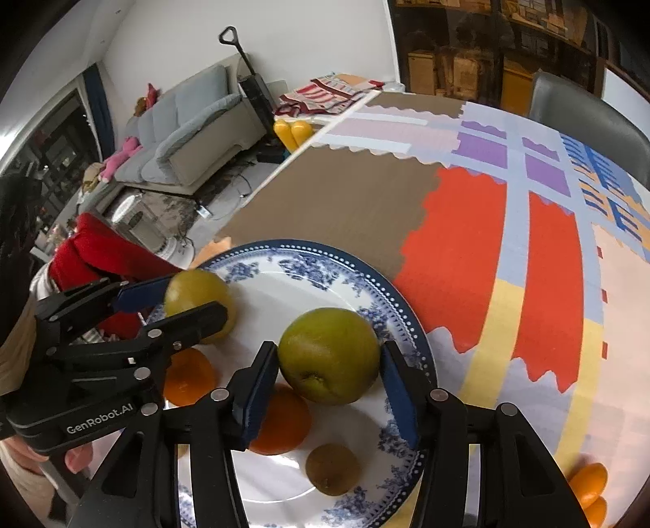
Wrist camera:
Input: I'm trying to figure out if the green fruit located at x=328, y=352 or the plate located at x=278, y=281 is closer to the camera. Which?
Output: The green fruit
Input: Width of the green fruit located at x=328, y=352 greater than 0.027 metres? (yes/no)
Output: Yes
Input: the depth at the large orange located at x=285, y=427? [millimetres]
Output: 99 millimetres
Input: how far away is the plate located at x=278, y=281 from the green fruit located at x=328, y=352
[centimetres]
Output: 9 centimetres
